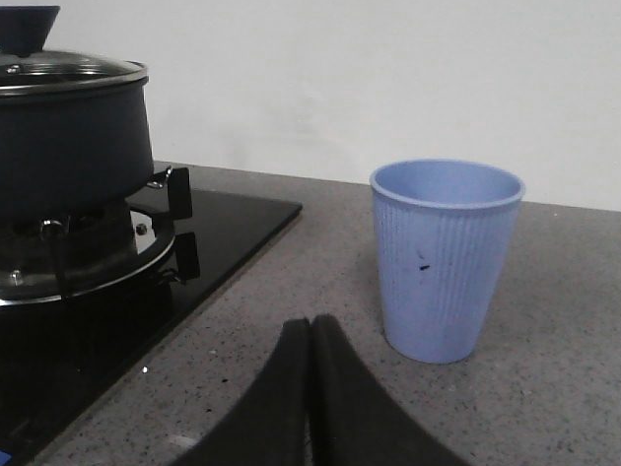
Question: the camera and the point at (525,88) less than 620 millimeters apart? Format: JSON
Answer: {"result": true}

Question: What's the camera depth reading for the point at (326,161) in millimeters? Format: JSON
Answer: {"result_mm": 597}

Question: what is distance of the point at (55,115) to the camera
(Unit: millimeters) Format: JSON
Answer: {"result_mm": 314}

